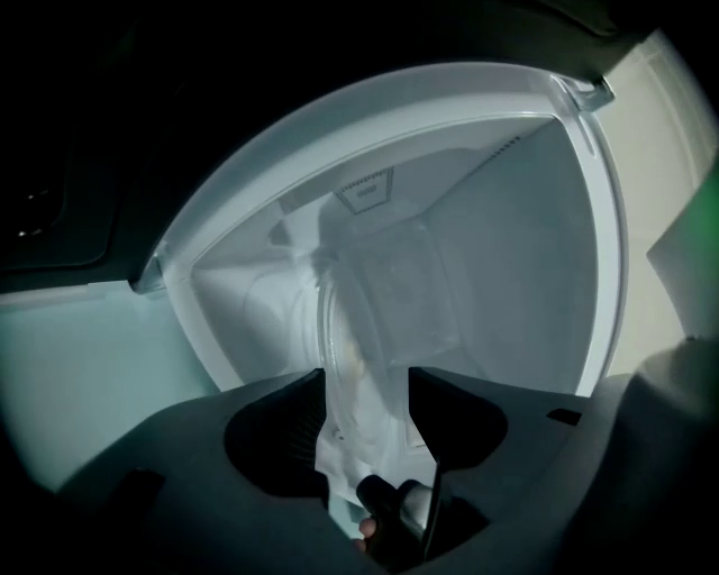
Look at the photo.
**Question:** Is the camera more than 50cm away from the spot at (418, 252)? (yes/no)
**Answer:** no

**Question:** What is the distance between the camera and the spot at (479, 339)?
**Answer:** Depth: 22.7cm.

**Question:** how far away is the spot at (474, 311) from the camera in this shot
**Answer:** It's about 22.0cm away.

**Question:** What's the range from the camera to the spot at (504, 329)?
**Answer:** Close to 15.6cm.

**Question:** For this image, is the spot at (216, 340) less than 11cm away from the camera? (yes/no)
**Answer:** yes

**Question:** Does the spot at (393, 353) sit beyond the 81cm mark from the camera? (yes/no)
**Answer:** no

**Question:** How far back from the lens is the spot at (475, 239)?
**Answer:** 15.4cm.

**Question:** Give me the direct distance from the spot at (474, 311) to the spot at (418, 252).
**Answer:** Somewhere around 13.3cm.

